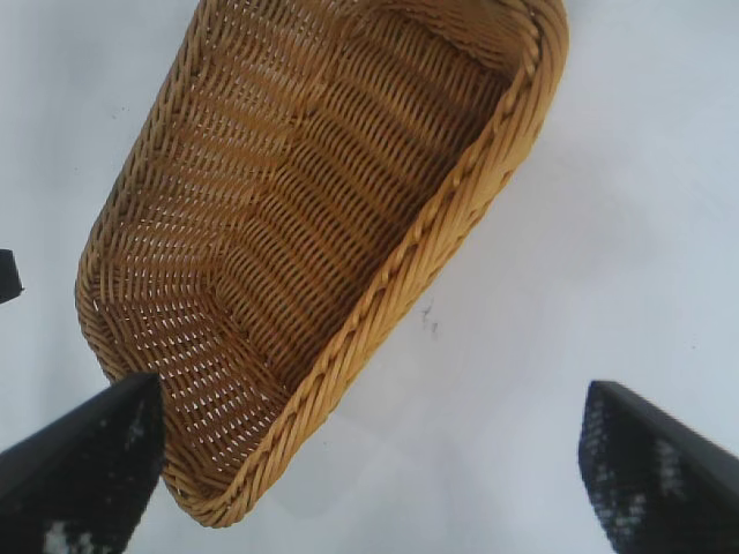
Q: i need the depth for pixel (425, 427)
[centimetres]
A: Roughly 30.5 cm.
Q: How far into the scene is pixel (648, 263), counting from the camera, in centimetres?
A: It's about 25.4 cm away.
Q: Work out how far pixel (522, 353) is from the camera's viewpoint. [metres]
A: About 0.281 m.
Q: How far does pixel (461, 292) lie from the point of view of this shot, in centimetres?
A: It's roughly 30.0 cm from the lens.
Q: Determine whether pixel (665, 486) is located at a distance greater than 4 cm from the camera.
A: Yes
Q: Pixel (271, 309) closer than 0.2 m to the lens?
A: No
